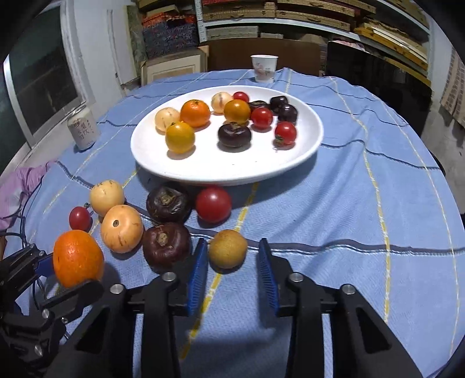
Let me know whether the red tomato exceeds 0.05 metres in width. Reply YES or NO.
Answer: NO
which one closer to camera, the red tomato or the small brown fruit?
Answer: small brown fruit
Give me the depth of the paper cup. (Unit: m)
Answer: 0.391
